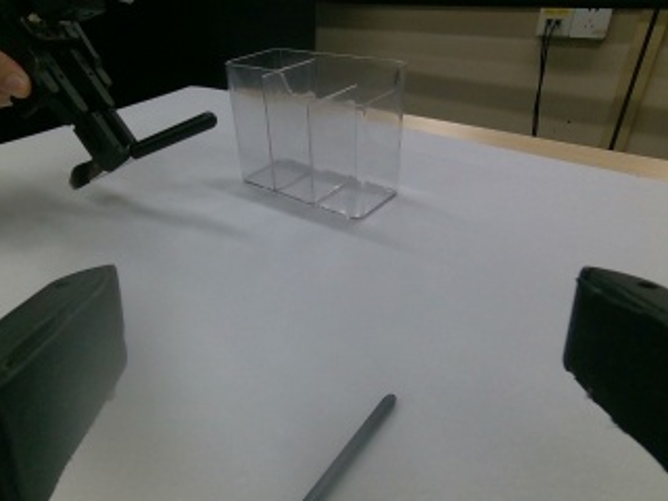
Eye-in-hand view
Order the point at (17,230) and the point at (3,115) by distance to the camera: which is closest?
The point at (17,230).

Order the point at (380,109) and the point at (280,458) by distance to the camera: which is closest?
The point at (280,458).

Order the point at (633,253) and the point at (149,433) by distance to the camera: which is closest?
The point at (149,433).

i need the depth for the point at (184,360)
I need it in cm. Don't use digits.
Twenty-two centimetres.

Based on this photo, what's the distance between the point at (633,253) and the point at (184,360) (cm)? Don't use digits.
Twenty-seven centimetres.

